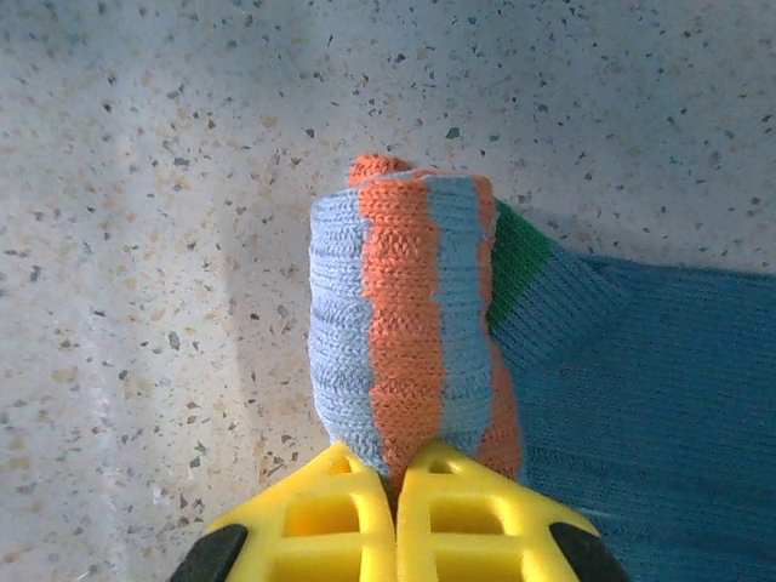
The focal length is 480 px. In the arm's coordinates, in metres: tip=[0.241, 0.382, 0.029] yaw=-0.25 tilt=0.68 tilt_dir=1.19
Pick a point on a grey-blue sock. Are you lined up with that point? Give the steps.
Grey-blue sock: pixel (655, 388)
Going straight down, the gripper lands at: (386, 458)
Offset right in the picture: about 0.068 m
Offset up in the picture: about 0.016 m
Picture right, in the arm's axes = (cos(yaw), sin(yaw)) = (cos(-0.25), sin(-0.25)) = (0.969, -0.247)
Picture up, in the arm's axes = (-sin(yaw), cos(yaw)) = (0.247, 0.969)
Move = offset right * picture right + offset up * picture up = 0.068 * (0.969, -0.247) + 0.016 * (0.247, 0.969) = (0.070, -0.001) m
Target = tip + move = (0.241, 0.382) + (0.070, -0.001) = (0.311, 0.381) m
Length of the move = sqrt(0.070^2 + (-0.001)^2) = 0.070 m
Lined up (within 0.02 m)? 0.070 >= 0.02, so no
